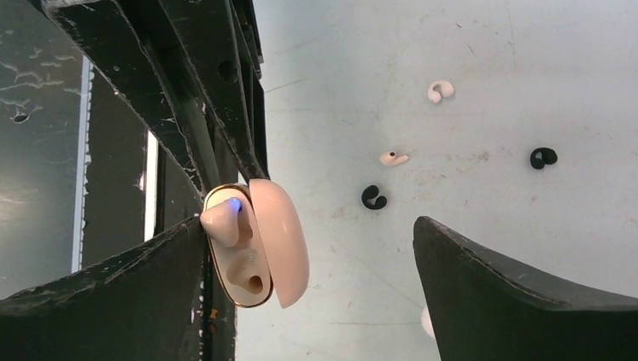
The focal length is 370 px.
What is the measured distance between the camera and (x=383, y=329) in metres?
0.38

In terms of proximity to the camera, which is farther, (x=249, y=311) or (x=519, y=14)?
(x=519, y=14)

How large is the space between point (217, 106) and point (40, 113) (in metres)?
0.33

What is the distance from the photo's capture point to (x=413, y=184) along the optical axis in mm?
396

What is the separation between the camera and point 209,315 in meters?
0.37

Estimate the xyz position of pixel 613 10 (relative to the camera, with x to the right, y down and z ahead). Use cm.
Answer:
(34.8, -20.1, 43.9)

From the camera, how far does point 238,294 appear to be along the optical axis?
0.15 metres

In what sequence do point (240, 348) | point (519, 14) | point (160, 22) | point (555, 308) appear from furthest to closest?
point (519, 14) → point (240, 348) → point (160, 22) → point (555, 308)

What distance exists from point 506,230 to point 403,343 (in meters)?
0.16

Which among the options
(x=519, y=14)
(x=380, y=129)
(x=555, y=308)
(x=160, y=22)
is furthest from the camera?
(x=519, y=14)

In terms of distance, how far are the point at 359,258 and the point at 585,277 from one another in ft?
0.82

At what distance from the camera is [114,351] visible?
80 millimetres

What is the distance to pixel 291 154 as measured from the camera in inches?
15.26

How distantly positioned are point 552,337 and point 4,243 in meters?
0.45

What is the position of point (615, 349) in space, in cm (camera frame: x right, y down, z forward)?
(4.3, 2.5, 5.4)

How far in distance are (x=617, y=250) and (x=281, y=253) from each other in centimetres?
44.1

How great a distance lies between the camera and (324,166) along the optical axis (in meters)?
0.39

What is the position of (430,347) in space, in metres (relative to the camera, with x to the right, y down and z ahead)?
(0.115, 0.172, 0.379)

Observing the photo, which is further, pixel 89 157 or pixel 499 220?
pixel 499 220

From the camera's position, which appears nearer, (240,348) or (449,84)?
(240,348)

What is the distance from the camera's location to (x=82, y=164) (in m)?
0.36

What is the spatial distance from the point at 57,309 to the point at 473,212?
397 millimetres

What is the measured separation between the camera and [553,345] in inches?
2.53
